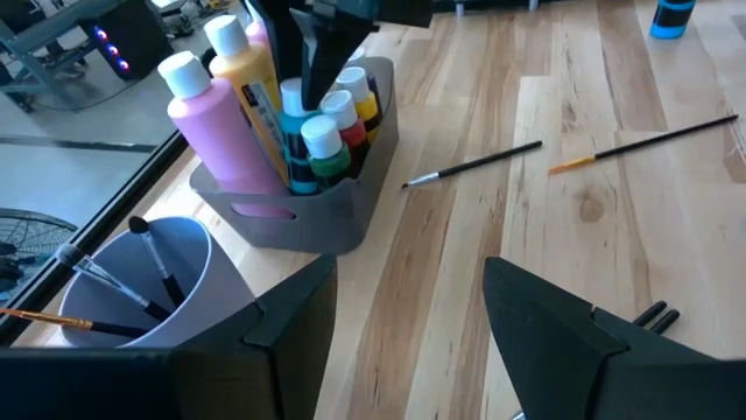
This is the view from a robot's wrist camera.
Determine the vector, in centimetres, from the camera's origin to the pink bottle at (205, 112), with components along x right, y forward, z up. (-11.8, 26.2, 7.0)
